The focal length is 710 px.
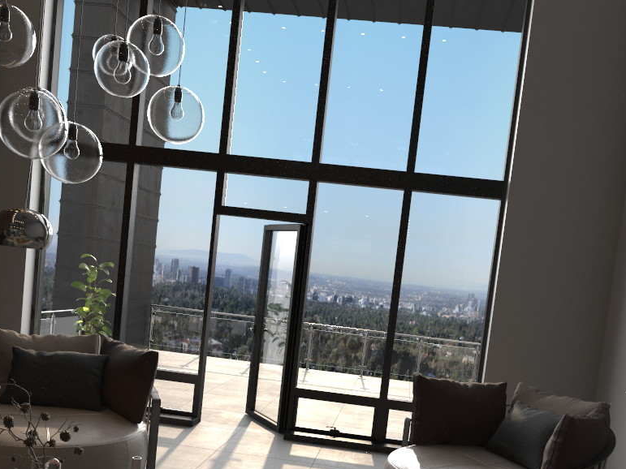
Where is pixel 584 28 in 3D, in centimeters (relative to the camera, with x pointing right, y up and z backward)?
(226, 169, -617)

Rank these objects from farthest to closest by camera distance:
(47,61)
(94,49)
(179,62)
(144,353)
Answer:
1. (47,61)
2. (144,353)
3. (94,49)
4. (179,62)

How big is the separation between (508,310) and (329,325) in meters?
1.62

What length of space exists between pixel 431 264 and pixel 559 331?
4.14 feet

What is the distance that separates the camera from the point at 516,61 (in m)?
6.49

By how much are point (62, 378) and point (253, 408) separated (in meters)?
2.69

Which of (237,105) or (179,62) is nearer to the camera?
(179,62)

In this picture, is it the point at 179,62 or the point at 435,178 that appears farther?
the point at 435,178

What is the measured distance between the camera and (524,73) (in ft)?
20.4

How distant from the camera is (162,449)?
554 cm

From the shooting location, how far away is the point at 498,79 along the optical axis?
650 centimetres

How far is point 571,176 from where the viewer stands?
6.10m

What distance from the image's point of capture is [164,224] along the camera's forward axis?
6.82m

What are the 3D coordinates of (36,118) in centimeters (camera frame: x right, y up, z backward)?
(-95, 39, -254)

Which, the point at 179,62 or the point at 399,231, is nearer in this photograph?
the point at 179,62

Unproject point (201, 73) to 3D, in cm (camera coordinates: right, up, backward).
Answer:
(-102, 146, -686)

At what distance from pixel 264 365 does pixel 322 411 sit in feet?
2.94

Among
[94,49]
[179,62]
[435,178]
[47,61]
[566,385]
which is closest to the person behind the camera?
[179,62]

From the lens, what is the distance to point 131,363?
15.8ft

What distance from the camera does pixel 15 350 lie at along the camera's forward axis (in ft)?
16.3

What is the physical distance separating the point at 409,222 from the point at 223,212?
1.70 metres

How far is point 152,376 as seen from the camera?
15.6ft

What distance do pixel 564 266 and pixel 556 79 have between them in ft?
5.15
